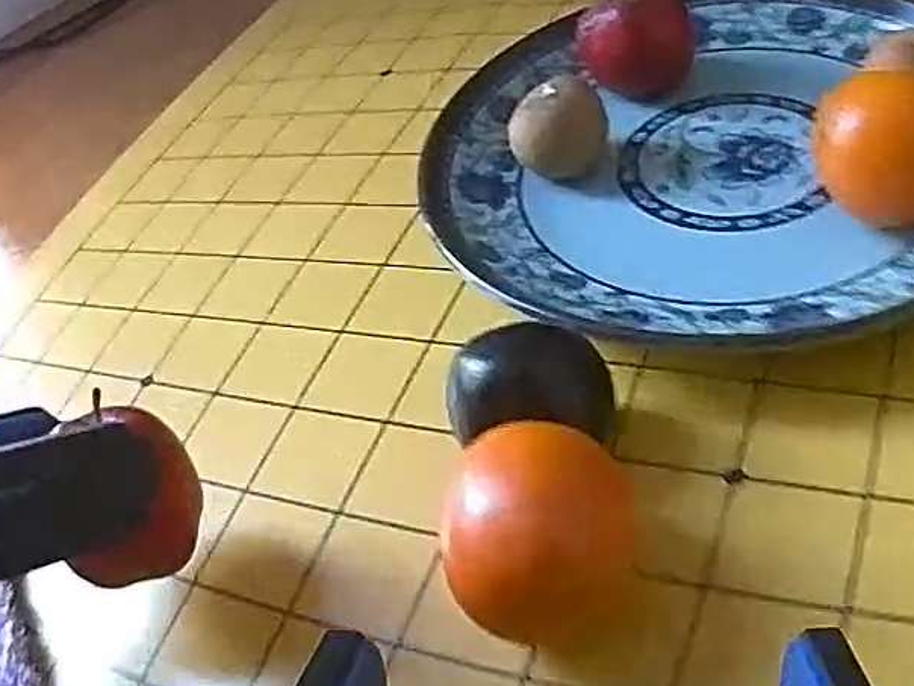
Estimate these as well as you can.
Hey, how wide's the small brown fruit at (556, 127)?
0.02 m.
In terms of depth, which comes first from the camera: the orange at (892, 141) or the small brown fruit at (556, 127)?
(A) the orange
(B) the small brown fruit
(A)
